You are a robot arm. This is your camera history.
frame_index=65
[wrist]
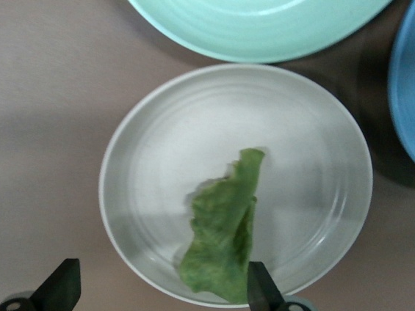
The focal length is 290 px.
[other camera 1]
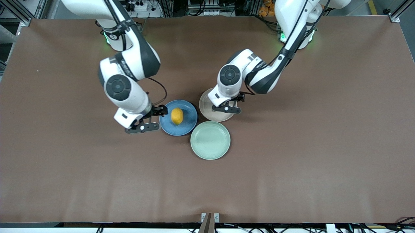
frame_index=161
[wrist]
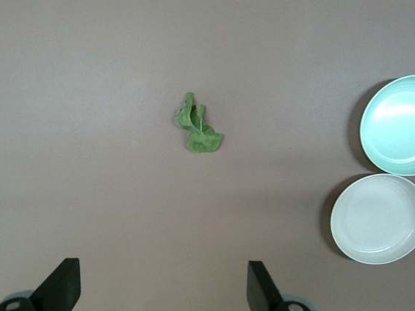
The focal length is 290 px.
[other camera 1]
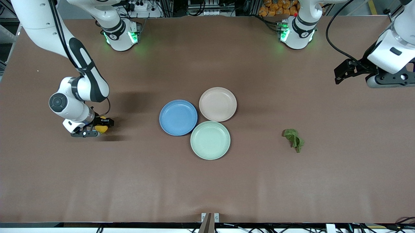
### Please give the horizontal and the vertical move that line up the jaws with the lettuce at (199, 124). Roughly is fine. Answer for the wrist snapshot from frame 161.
Right 4 centimetres, up 11 centimetres

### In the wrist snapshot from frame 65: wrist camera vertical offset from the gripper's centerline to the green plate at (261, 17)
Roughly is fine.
Up 16 centimetres

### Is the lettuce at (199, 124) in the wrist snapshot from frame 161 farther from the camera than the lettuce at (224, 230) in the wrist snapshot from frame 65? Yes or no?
Yes

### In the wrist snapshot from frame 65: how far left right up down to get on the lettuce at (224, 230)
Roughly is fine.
Right 4 centimetres, up 1 centimetre

